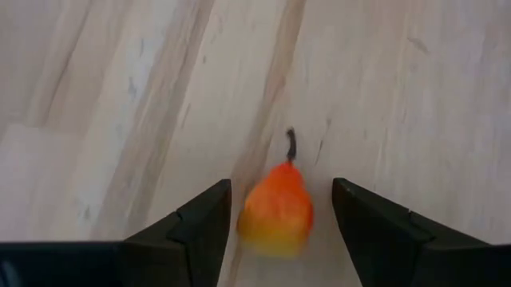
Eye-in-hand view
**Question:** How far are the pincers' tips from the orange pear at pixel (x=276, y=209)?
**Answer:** Approximately 0.02 metres.

